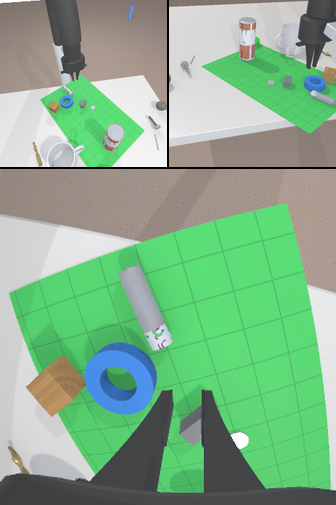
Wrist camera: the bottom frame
Does the camera see the spot at (129, 235) from a shorter distance than the block near (192, 426)?
=> No
Estimate the camera's range to the coin near (240, 439).
=> Roughly 0.242 m
What distance separates the battery near (145, 307) from the camera?
=> Roughly 0.196 m
Which is further into the scene, the spot at (335, 477) or the spot at (37, 381)?
=> The spot at (335, 477)
What distance is the spot at (59, 437) from the camera at?
=> Roughly 0.276 m
How far does the camera sit from the spot at (75, 404)?
=> Roughly 0.255 m
Where along the depth axis is the spot at (78, 439), counting from the camera?
=> Roughly 0.270 m
